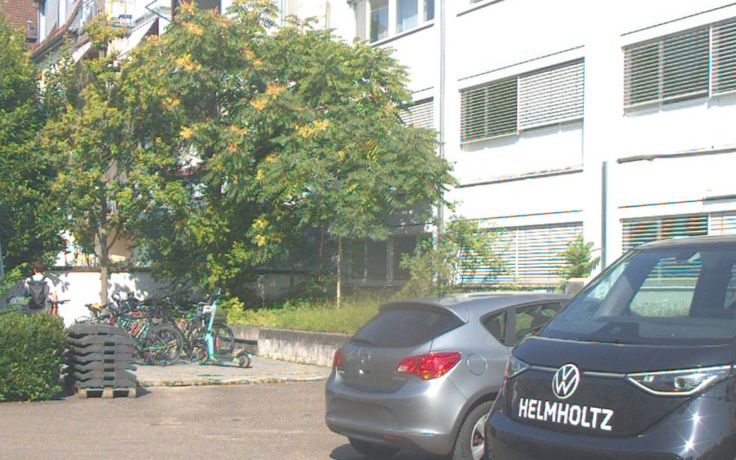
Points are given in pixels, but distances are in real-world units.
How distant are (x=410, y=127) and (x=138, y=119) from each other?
244 inches

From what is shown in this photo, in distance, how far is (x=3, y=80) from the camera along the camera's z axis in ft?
90.2

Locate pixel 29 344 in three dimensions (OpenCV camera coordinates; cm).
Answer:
(-444, 143, 1465)

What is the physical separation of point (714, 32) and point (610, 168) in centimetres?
310

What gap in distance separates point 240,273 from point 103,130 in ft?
15.6

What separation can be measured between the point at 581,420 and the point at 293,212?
1834 centimetres

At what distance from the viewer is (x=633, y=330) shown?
23.5 ft

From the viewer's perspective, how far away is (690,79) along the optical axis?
23.2m

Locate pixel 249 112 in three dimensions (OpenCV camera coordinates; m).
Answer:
(-2.55, -2.40, 24.45)

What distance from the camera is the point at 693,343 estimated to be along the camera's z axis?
6754 millimetres

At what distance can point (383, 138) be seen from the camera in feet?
76.7

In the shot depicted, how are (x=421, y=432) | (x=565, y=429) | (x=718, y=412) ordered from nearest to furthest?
(x=718, y=412) → (x=565, y=429) → (x=421, y=432)

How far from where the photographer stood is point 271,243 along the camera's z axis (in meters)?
24.6

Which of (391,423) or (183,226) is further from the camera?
(183,226)

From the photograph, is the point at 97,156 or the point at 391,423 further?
the point at 97,156

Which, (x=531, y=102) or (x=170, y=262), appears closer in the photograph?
(x=531, y=102)

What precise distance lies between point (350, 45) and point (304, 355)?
8282 mm

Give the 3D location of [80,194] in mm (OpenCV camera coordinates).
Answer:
(-5908, -714, 23112)

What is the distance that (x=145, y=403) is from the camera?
15058 mm

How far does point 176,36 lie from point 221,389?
979 centimetres

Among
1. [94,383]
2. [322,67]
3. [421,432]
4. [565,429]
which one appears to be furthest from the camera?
[322,67]

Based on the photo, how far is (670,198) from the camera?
68.6ft

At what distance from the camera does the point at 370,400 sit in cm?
940
